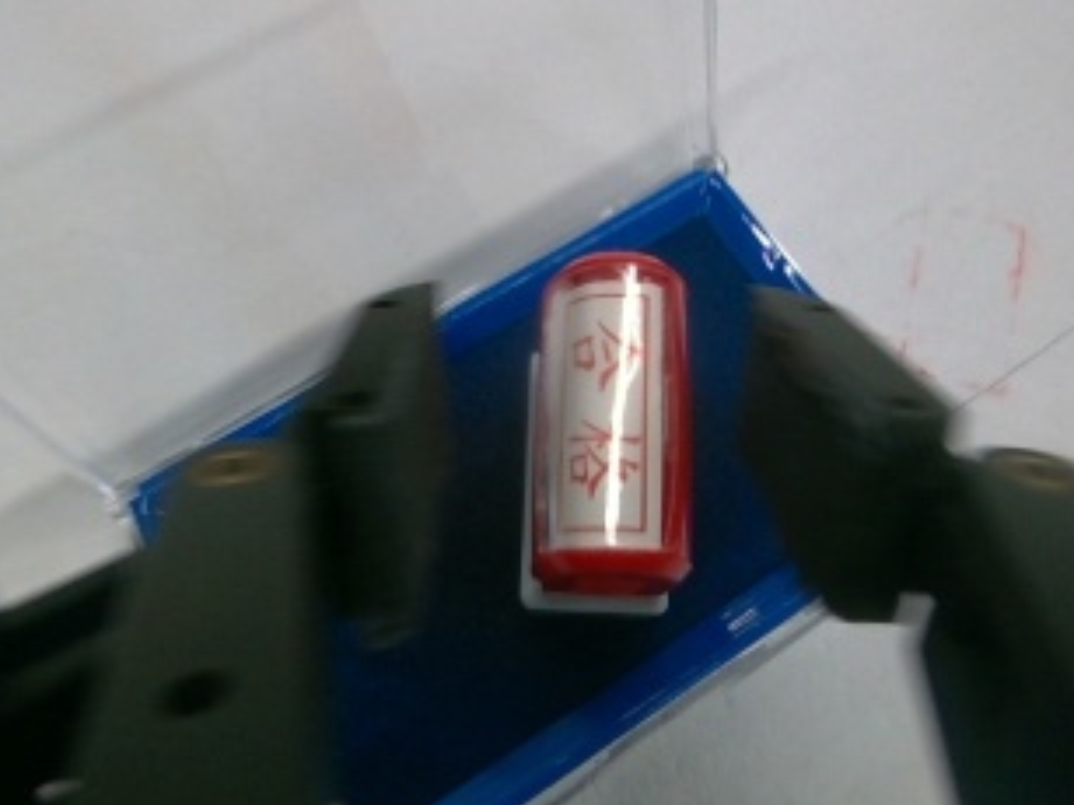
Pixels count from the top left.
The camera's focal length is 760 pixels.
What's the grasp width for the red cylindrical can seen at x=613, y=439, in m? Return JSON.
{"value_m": 0.023}
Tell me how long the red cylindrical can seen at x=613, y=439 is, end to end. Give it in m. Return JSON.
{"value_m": 0.052}
